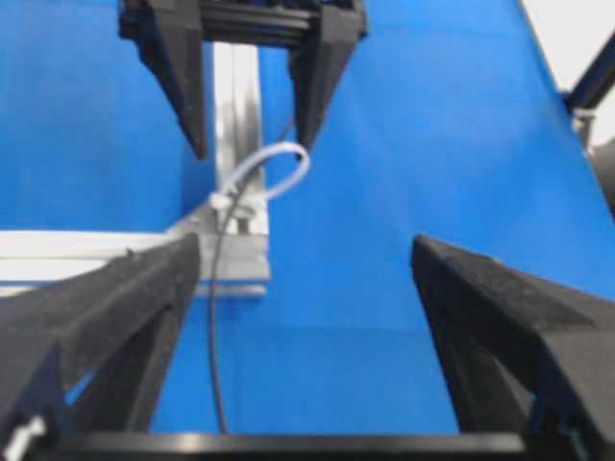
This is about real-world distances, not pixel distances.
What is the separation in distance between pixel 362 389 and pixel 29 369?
0.942 ft

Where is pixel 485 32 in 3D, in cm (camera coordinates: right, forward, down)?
(16.7, 53.8, -17.2)

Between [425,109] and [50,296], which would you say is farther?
[425,109]

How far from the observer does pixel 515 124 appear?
0.480 m

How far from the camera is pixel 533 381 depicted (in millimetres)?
84

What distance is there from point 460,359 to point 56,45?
0.413 meters

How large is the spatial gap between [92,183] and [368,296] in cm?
18.6

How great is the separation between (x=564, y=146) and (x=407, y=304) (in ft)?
0.674

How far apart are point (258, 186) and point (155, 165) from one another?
8.0cm

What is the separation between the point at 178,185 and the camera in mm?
394

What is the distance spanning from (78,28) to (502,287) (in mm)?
435

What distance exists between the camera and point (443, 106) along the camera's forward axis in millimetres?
477

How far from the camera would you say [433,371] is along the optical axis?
1.160 feet

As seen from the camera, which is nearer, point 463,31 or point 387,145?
point 387,145

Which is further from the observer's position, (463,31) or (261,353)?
(463,31)

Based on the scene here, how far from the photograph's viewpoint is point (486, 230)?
0.417 meters

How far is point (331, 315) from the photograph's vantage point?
1.187 ft

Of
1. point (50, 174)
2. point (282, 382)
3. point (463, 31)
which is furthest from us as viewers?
point (463, 31)

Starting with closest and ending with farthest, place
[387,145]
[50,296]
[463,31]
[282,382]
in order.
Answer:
[50,296]
[282,382]
[387,145]
[463,31]

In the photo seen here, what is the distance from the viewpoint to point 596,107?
1.581ft

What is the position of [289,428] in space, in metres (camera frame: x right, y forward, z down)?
(-0.004, 0.321, 0.106)

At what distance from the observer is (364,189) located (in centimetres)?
41.9

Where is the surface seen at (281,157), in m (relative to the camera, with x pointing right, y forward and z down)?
(-0.011, 0.421, -0.048)
